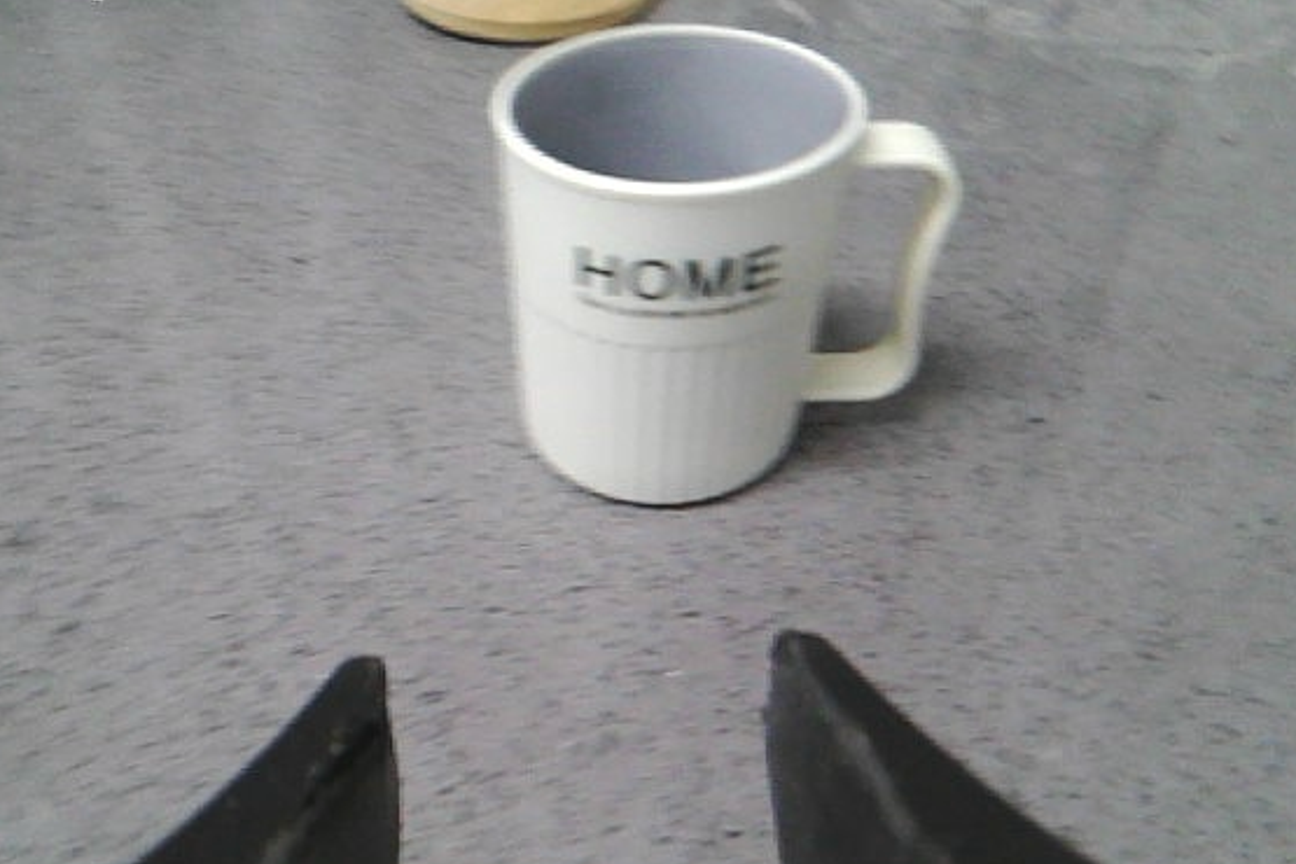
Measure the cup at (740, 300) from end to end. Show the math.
True span ≈ 11.6 cm
Endpoints: (709, 26), (760, 478)
Span in the image = sqrt((760 - 709)^2 + (478 - 26)^2) = 455 px
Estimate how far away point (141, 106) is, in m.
0.472
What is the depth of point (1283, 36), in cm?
50.1
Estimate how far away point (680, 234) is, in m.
0.238
